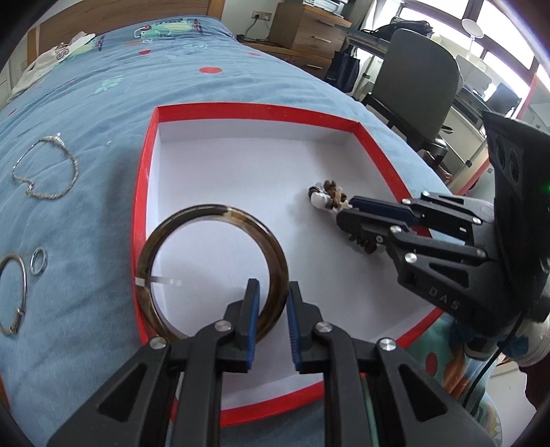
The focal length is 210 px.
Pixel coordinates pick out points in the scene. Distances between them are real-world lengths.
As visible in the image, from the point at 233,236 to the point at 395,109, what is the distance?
1019 mm

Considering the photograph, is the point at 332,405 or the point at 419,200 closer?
the point at 332,405

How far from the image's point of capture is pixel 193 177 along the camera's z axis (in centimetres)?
14.7

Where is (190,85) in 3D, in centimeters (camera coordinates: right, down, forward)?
(-12.0, -21.4, 23.9)

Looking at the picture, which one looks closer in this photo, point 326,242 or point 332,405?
point 332,405

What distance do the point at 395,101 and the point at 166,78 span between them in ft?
3.084

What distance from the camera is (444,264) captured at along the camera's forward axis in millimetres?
83

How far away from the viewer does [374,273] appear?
0.144 m

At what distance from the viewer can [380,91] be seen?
2.488 feet

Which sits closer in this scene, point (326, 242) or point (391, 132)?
point (326, 242)

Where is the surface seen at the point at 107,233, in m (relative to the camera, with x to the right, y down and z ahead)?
(-0.103, 0.002, 0.103)

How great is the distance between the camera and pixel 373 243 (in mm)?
148

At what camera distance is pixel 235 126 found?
0.554ft

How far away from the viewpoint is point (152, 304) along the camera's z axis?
83 millimetres

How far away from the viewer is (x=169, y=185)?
0.138m

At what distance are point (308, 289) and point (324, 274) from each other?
16 mm

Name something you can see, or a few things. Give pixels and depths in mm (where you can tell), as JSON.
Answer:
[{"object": "thin silver bangle", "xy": [13, 296]}, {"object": "dark brown translucent bangle", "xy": [213, 271]}, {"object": "small silver ring", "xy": [37, 260]}, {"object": "white floor", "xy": [229, 166], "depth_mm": 160}, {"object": "silver chain", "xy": [48, 168]}]

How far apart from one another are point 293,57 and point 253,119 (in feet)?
5.173
